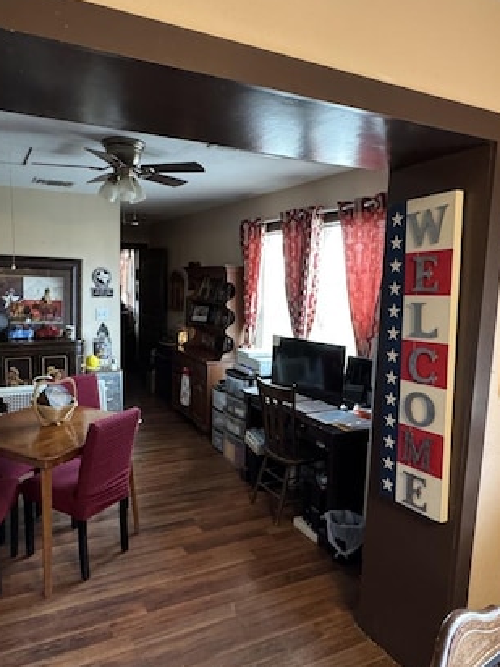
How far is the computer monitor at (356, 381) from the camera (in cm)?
326.4
